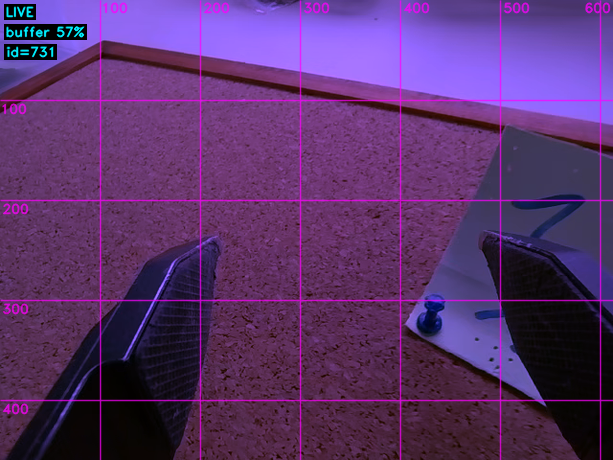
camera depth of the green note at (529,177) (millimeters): 116
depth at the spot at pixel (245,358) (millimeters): 113
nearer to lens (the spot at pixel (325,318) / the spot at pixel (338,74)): spot at pixel (325,318)
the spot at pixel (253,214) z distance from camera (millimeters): 154
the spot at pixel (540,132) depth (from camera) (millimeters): 172
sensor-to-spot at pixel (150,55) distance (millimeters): 268
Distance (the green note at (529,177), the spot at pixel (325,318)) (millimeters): 77
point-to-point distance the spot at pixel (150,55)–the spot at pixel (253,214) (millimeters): 187
